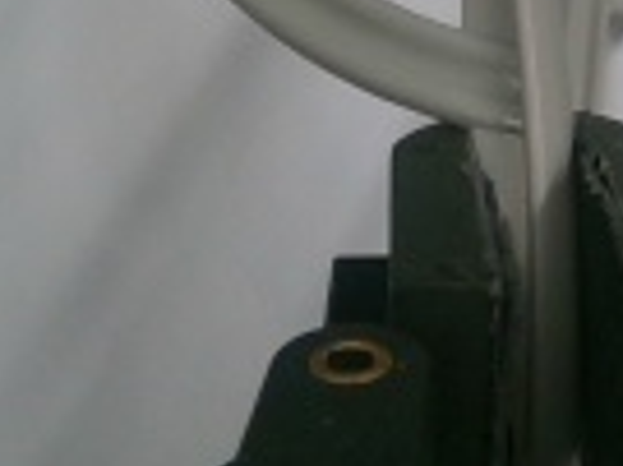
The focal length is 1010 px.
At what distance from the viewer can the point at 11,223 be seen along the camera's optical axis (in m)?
0.241

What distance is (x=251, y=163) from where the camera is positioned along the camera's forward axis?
24.2cm

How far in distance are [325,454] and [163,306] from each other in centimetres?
17.0

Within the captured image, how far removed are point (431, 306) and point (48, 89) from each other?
19.5cm

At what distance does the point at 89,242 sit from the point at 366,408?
7.03 inches

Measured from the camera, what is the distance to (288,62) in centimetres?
25.1

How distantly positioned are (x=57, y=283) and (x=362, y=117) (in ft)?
0.261

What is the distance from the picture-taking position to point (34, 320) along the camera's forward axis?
0.760 ft

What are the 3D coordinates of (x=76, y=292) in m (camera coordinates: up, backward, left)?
(-0.013, -0.233, 0.051)

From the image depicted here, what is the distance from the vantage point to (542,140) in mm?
93

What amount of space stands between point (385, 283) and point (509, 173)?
18mm

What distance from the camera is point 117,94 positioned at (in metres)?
0.252

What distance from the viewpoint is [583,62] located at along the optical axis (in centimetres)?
23.9

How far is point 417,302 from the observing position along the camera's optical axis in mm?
78

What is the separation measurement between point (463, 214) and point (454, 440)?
1.9 cm

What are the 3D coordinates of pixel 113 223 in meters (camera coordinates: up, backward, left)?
(0.003, -0.238, 0.045)

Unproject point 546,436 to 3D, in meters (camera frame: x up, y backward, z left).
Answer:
(-0.017, -0.087, -0.021)

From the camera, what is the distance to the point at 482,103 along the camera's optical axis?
9.6 centimetres
